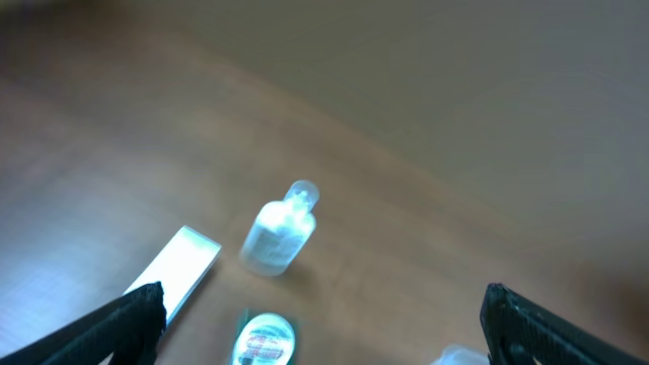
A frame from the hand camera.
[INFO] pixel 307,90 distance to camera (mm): 629
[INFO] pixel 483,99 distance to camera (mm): 547
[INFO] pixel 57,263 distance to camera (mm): 328
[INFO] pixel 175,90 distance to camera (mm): 536
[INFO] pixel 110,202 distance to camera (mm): 385
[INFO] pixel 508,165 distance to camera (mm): 620
